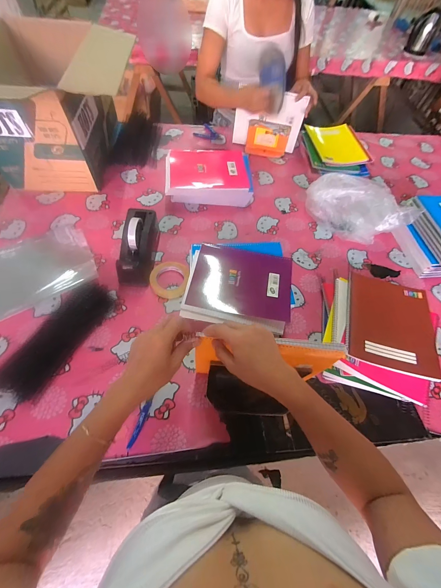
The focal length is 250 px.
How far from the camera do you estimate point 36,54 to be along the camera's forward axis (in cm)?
90.4

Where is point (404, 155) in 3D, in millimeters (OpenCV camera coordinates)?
(834, -625, 1124)

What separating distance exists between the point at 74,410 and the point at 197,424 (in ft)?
0.86

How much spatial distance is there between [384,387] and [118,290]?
0.68 meters

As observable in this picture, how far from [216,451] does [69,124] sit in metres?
0.89

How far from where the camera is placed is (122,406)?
33.5 centimetres

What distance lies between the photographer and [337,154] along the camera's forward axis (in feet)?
3.46

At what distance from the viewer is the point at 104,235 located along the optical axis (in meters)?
0.78

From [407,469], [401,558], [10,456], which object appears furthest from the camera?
[407,469]

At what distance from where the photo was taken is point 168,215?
83.3 cm

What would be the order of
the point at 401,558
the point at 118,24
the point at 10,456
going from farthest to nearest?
the point at 118,24 → the point at 10,456 → the point at 401,558

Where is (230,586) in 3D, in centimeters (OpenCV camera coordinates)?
(0.8, 23.0, 20.0)

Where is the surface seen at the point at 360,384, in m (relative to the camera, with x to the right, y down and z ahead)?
(0.324, 0.209, 0.578)

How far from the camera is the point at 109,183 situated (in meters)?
0.90

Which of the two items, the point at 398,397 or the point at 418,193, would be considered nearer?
the point at 398,397

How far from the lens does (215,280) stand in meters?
0.65

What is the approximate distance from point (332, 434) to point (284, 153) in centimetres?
106.2

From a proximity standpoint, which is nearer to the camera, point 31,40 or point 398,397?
point 398,397

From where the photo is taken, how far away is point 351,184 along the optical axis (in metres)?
0.84

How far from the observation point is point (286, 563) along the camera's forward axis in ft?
0.71

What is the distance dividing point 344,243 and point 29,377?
0.94 metres

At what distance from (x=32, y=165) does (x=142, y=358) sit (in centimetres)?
79.8

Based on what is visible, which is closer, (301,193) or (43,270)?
(43,270)
